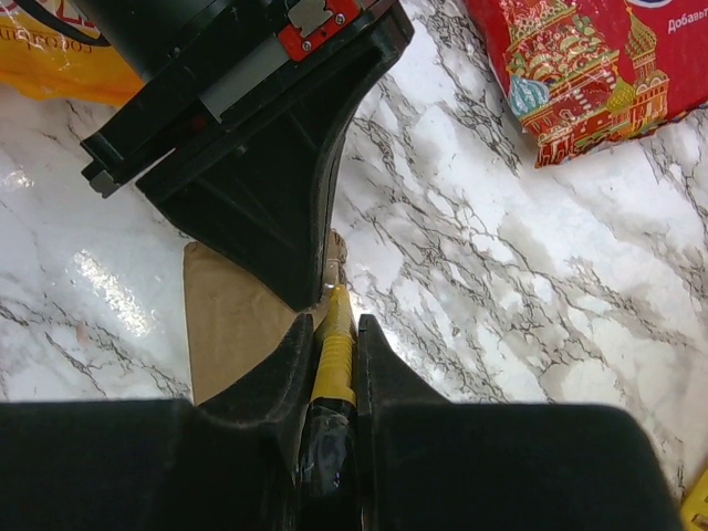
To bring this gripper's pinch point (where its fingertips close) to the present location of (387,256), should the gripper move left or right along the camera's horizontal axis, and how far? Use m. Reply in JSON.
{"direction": "right", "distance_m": 0.026}

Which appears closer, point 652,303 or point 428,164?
point 428,164

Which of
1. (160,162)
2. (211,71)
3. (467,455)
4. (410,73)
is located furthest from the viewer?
(410,73)

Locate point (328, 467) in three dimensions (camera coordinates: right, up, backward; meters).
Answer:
(-0.005, -0.035, -0.077)

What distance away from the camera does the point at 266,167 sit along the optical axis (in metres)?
0.15

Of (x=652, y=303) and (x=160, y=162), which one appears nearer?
(x=160, y=162)

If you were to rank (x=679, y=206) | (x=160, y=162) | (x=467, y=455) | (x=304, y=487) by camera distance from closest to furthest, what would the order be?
(x=467, y=455), (x=304, y=487), (x=160, y=162), (x=679, y=206)

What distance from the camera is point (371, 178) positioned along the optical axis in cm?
28.4

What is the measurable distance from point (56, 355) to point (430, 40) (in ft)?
1.00

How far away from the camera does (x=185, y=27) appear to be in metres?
0.11

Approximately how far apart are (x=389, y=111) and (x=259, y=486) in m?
0.27

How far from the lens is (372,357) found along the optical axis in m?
0.10

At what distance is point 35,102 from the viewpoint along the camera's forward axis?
9.68 inches

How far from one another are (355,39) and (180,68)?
4.5 centimetres

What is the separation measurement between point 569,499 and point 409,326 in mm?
260

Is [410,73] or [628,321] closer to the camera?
[410,73]

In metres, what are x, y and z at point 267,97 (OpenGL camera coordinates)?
(-0.023, 0.044, -0.113)

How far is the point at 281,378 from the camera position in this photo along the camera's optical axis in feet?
0.30

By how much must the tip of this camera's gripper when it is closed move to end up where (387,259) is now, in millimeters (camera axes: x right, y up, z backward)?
(26, 25, -137)

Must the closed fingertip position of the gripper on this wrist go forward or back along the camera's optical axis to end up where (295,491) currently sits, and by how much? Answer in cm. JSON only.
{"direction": "back", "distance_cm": 7.1}

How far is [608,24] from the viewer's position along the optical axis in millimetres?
264

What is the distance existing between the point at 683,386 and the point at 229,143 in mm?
377

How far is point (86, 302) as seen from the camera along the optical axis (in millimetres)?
251

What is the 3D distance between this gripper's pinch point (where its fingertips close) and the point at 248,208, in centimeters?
5.4

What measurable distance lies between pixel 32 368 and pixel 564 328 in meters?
0.34

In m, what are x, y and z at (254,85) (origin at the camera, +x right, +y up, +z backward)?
(-0.026, 0.047, -0.111)

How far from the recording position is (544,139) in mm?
273
